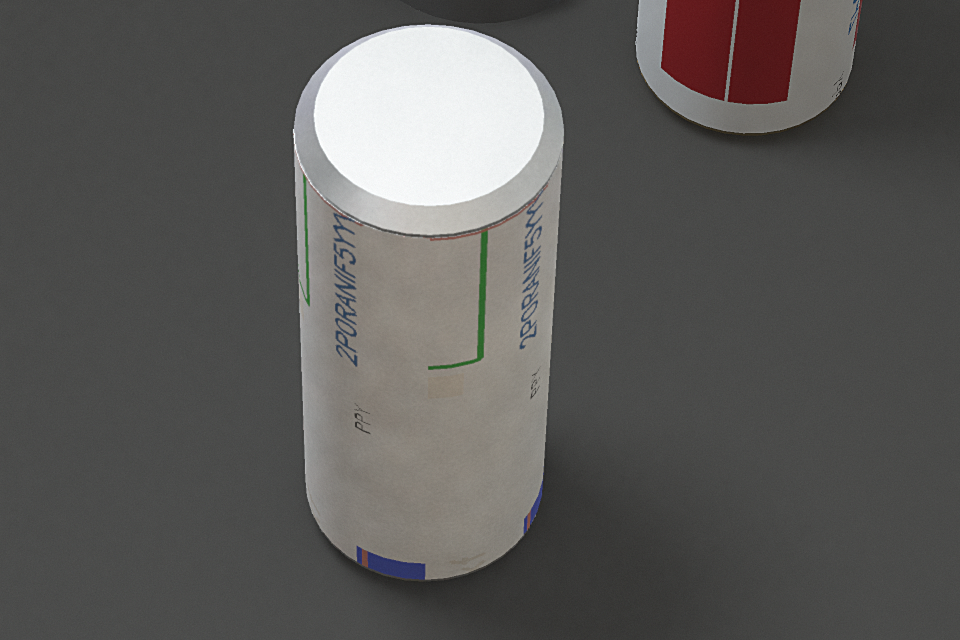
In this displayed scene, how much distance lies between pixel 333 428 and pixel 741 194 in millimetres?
149

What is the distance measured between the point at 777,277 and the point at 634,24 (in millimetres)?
84

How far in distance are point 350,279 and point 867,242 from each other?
187 mm

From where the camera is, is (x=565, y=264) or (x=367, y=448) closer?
(x=367, y=448)

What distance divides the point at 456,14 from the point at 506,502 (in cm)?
16.0

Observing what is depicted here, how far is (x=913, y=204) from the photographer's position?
0.879m

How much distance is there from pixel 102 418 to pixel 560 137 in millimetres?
165

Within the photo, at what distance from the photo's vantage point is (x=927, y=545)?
2.700 ft

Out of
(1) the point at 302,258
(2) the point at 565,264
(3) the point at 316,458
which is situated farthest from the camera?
(2) the point at 565,264

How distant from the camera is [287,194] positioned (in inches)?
34.55

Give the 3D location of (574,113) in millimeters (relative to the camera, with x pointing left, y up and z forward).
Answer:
(-23, 50, 894)

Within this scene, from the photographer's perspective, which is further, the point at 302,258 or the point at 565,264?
the point at 565,264

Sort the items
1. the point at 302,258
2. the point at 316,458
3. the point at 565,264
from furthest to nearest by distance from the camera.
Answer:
the point at 565,264
the point at 316,458
the point at 302,258

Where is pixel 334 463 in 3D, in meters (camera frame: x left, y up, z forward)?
(0.031, -0.031, 0.787)

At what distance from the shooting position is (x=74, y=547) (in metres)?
0.818

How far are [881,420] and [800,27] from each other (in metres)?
0.094

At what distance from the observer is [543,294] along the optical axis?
29.46 inches

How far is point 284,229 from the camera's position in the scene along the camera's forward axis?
87.1 cm

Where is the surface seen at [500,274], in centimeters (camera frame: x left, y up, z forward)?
(-0.4, 0.9, 72.5)

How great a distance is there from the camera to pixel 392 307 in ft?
2.391

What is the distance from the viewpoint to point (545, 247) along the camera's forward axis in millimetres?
735

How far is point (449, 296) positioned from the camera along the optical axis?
725 mm
